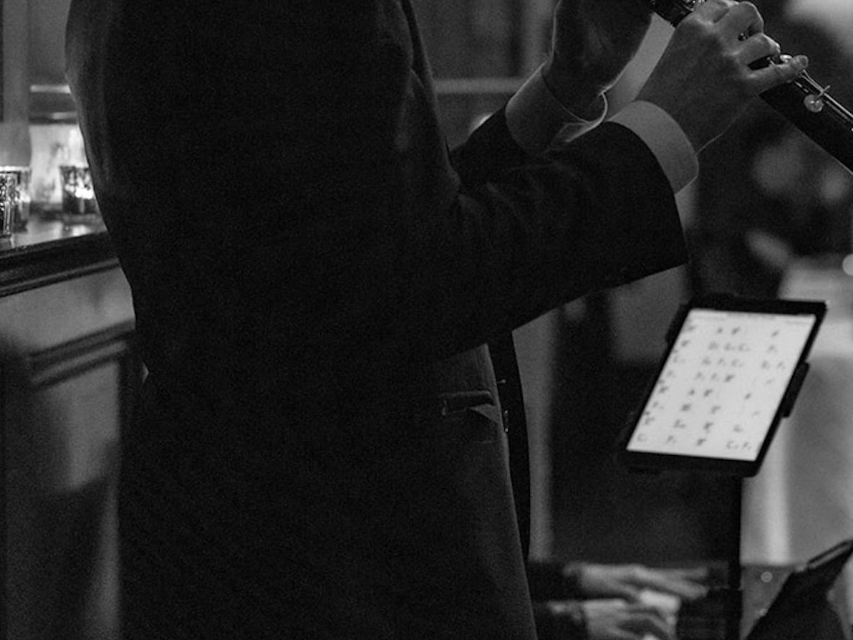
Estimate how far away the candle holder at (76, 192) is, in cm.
249.2
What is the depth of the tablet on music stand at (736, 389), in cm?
230.3
